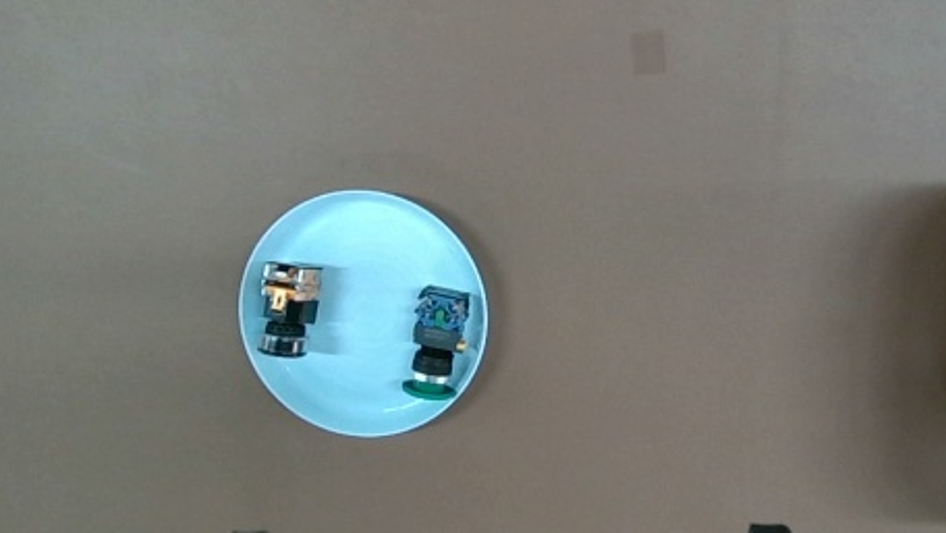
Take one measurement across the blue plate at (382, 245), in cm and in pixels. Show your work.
Actual size ≈ 18.0 cm
Edge pixels: (279, 399), (449, 229)
Size in pixels = sqrt((449 - 279)^2 + (399 - 229)^2) = 240 px
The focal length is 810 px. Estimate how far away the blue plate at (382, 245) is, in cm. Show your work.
Depth = focal length * actual size / size in pixels = 810 * 18.0 / 240 = 60.8 cm
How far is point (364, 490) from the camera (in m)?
0.62
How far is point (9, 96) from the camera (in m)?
0.59
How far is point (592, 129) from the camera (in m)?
0.57
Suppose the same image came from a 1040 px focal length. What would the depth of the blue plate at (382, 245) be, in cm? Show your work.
Depth = focal length * actual size / size in pixels = 1040 * 18.0 / 240 = 78.0 cm
